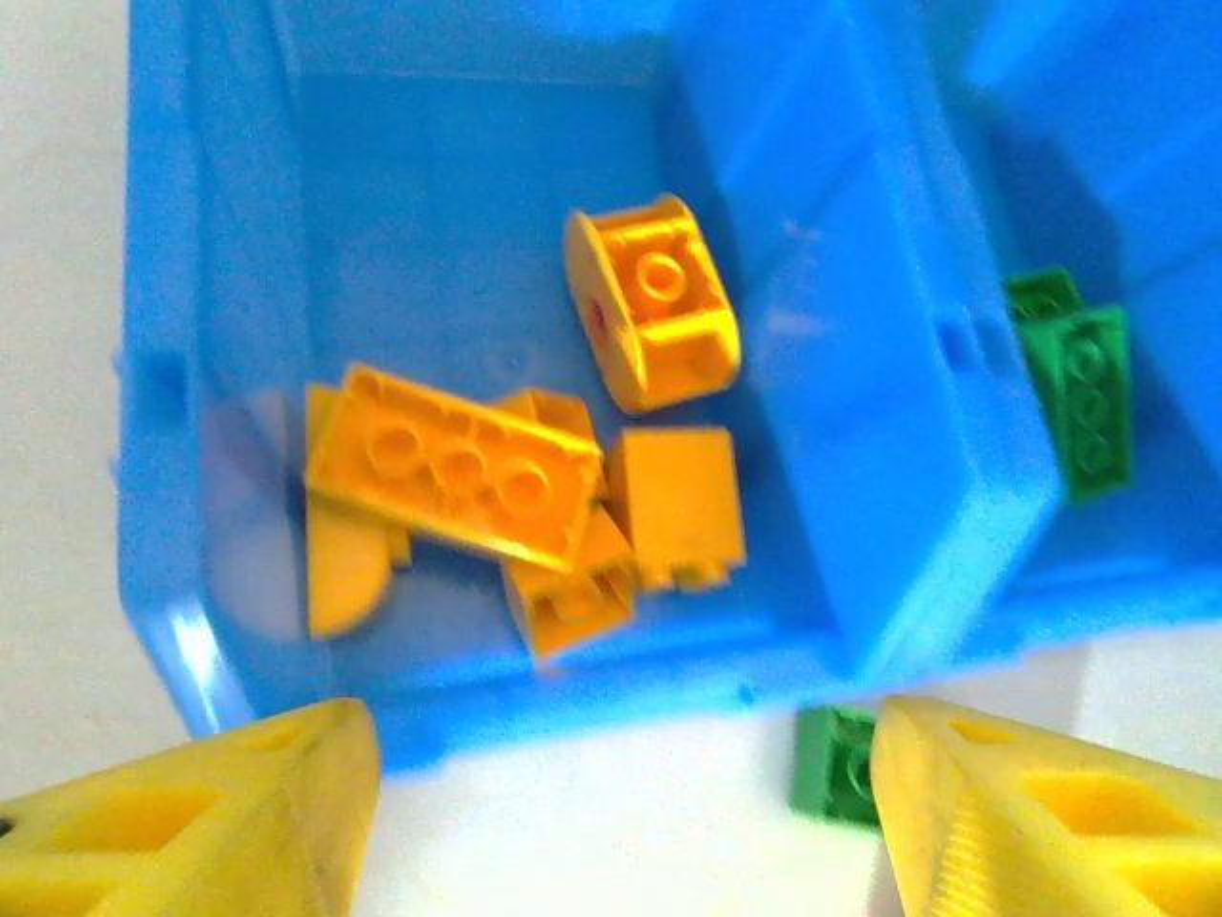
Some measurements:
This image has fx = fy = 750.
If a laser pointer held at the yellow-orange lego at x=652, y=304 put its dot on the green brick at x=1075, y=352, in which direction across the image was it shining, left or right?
right
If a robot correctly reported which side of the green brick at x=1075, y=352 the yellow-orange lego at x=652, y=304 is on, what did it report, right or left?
left
